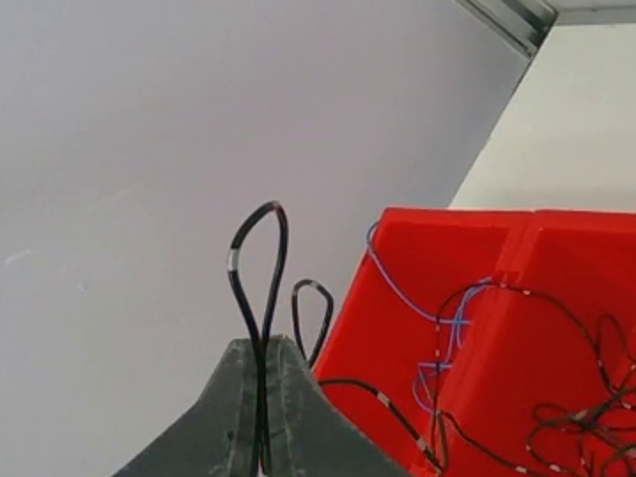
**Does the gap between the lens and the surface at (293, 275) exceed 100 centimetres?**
no

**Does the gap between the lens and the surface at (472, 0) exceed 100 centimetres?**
no

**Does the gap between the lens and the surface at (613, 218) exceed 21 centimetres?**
yes

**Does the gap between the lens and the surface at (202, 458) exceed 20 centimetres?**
no

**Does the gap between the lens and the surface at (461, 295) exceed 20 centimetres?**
yes

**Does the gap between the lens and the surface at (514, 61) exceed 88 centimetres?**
no

